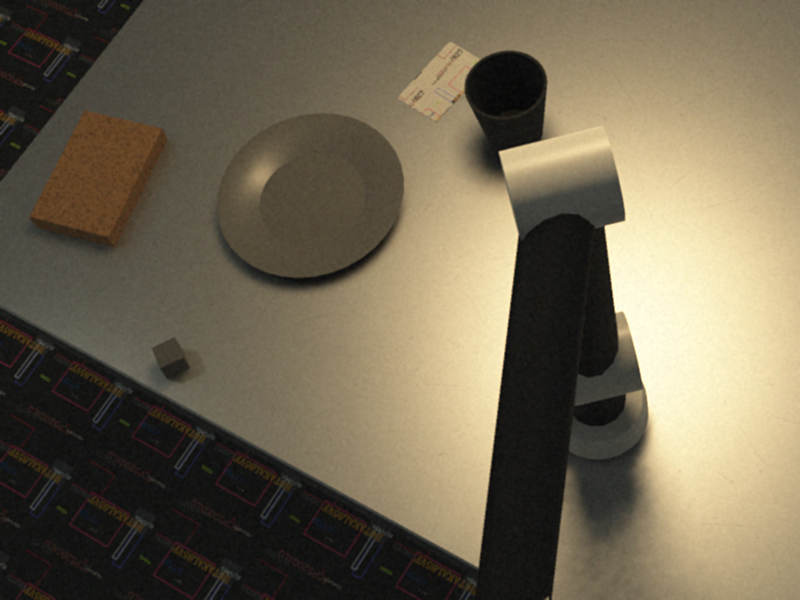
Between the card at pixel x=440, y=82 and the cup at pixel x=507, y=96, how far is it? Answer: Roughly 0.09 meters.
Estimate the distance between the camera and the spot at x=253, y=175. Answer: Looks like 1.69 meters.
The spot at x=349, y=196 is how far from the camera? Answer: I'd say 1.67 meters.
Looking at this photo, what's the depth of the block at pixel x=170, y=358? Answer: It's roughly 1.59 meters from the lens.
